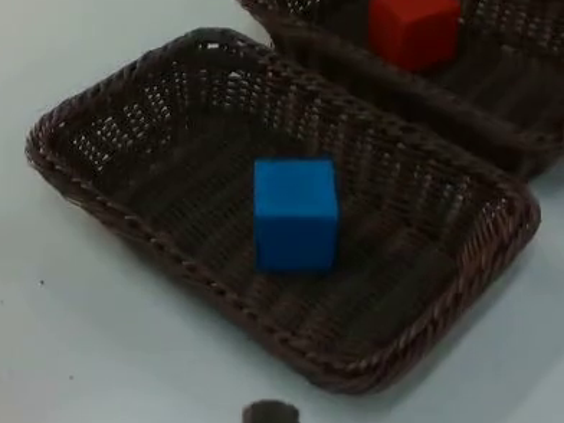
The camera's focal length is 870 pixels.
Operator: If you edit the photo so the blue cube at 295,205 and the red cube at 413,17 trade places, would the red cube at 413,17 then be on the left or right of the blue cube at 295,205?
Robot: Left
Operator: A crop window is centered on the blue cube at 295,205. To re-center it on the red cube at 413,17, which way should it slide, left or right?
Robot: Right
